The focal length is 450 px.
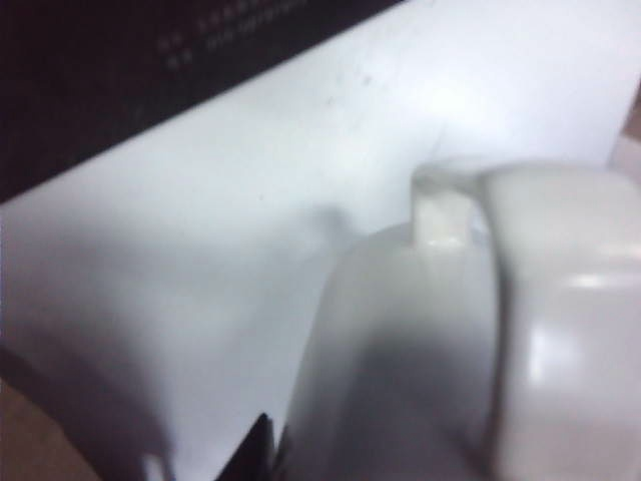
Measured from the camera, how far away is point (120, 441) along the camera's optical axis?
186mm

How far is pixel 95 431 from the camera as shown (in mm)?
184

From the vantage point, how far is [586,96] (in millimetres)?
208

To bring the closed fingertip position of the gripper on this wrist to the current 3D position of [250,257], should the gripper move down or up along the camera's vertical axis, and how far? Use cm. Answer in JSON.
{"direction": "up", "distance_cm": 3.2}

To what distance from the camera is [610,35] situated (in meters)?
0.21

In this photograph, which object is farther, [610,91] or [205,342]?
[610,91]

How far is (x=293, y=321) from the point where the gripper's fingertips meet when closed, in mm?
99

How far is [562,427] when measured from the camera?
0.578 feet

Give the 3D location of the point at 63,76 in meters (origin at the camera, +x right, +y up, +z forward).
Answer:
(-0.101, 0.063, 0.174)

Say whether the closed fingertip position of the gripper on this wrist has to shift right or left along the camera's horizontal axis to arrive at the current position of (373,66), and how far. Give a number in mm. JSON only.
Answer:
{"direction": "right", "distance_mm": 28}

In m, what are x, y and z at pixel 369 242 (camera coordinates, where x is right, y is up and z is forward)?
(0.017, 0.000, 0.197)

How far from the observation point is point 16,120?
0.17 meters

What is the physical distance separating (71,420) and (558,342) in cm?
20.0

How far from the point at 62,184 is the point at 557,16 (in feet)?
0.72

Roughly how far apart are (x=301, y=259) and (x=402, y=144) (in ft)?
0.21

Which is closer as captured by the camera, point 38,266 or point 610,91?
point 38,266

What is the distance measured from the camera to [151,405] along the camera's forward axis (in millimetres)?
187

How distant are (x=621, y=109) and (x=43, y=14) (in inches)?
9.73

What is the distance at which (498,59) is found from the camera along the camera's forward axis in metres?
0.20

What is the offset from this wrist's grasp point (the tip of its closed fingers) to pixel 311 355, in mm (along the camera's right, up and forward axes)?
(2, -9, 92)

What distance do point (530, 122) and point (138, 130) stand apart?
167 millimetres

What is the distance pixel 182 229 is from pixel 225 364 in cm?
5.9

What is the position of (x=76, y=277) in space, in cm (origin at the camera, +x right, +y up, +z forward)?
(-9.9, -1.4, 18.0)

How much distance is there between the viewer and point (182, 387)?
0.19 m
